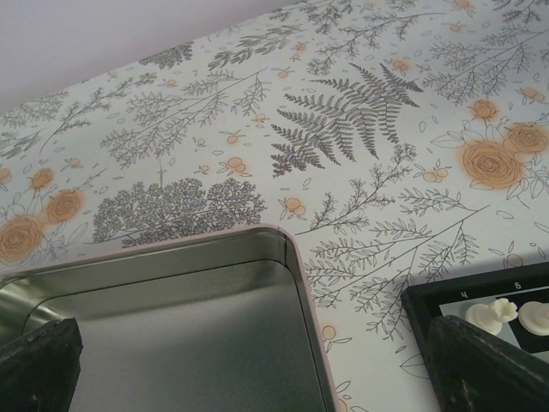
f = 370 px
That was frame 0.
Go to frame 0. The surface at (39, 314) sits 0.23 m from the camera.
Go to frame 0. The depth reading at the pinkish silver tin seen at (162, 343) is 0.23 m.
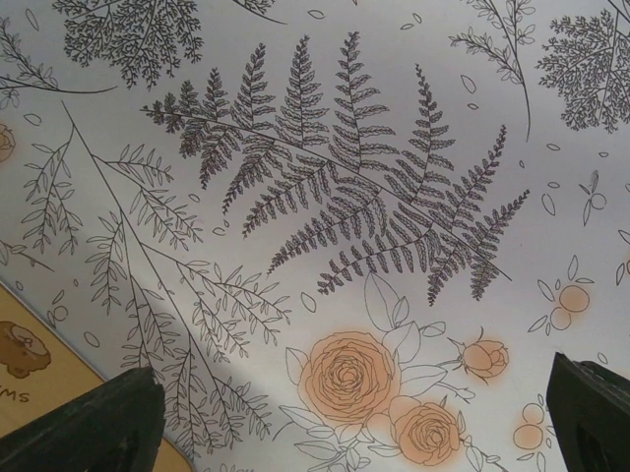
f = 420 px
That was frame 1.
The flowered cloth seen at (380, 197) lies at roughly 0.17 m from the camera.
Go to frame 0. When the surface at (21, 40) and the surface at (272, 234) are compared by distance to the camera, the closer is the surface at (272, 234).
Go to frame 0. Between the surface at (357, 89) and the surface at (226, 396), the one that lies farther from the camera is the surface at (357, 89).
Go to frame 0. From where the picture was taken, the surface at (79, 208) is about 0.28 m away.
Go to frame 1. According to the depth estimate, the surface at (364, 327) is 0.17 m from the camera.
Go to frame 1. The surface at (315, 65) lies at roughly 0.17 m from the camera.
